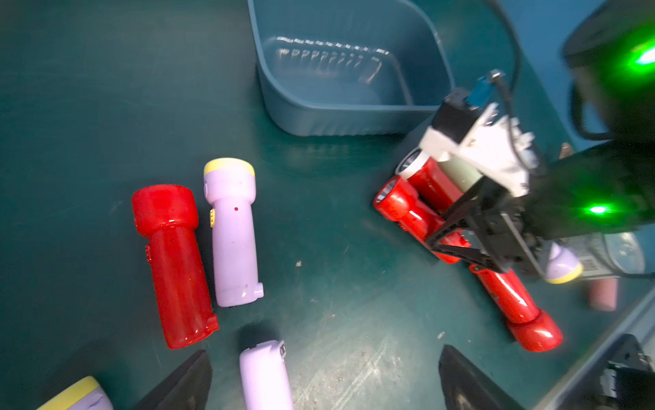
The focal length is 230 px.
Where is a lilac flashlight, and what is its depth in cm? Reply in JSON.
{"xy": [228, 173], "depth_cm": 19.3}
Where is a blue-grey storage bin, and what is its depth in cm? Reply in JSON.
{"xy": [353, 70], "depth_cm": 32.5}
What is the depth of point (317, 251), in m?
0.25
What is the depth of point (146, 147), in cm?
22.2
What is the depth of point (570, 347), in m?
0.33
